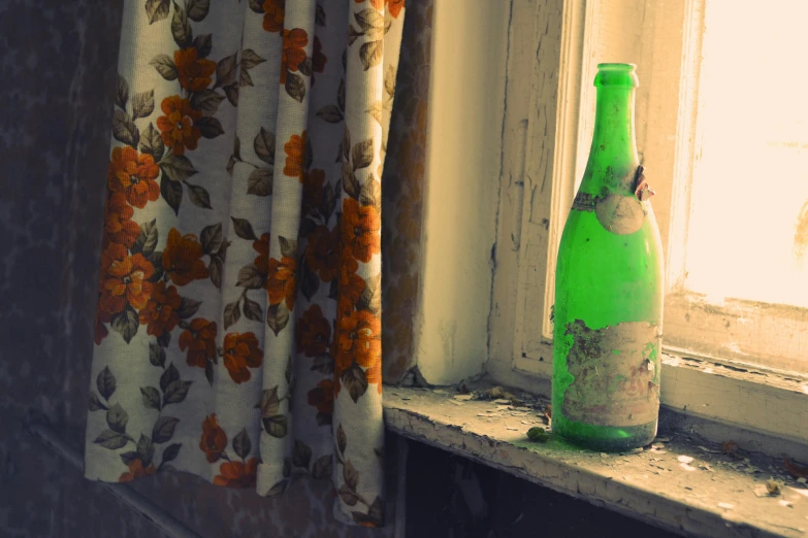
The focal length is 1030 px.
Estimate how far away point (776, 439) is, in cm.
80.4
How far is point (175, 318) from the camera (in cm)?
102.6
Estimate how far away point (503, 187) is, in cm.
100.1
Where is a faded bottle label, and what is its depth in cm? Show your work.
Pixel: (613, 374)
Edges: (604, 425), (622, 323)
Size in the image = √((622 - 604)² + (425 - 323)²) = 104 px
Actual size ≈ 8.0 cm
Distance = focal length × actual size / size in the image = 1030 × 8.0 / 104 = 79.2 cm
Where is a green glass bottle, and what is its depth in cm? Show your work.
Pixel: (608, 287)
Edges: (605, 450), (617, 64)
Size in the image = √((617 - 605)² + (450 - 64)²) = 386 px
Actual size ≈ 30.0 cm
Distance = focal length × actual size / size in the image = 1030 × 30.0 / 386 = 80.1 cm
